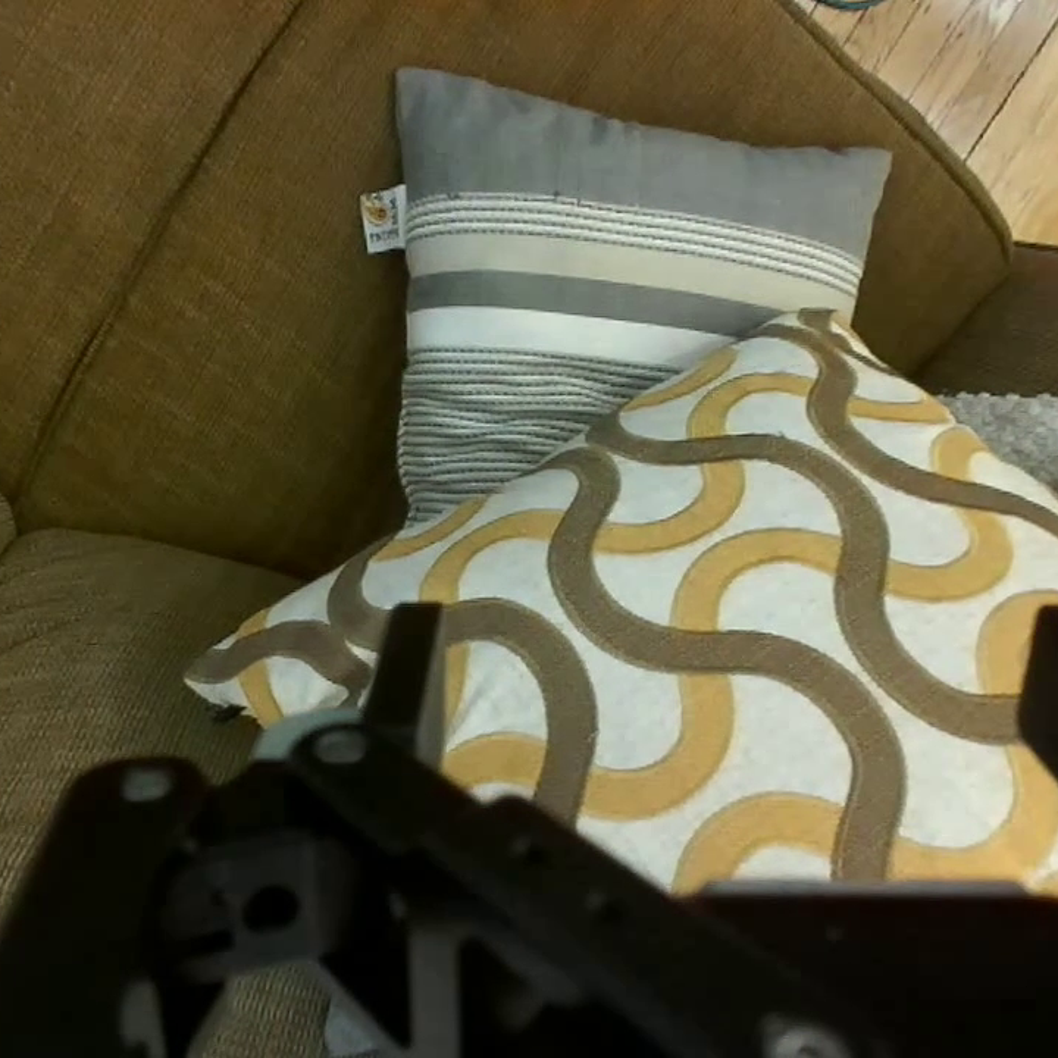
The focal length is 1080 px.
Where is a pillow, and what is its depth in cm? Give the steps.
Pixel: (619, 240)
Edges: (408, 294), (855, 292)
Apparent span = sqrt((855 - 408)^2 + (294 - 292)^2) = 447 px
Real span: about 31.5 cm
Depth = focal length * real span / apparent span = 1080 * 31.5 / 447 = 76.1 cm
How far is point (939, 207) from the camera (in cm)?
82.2
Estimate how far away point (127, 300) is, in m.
0.742
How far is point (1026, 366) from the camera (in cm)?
78.9
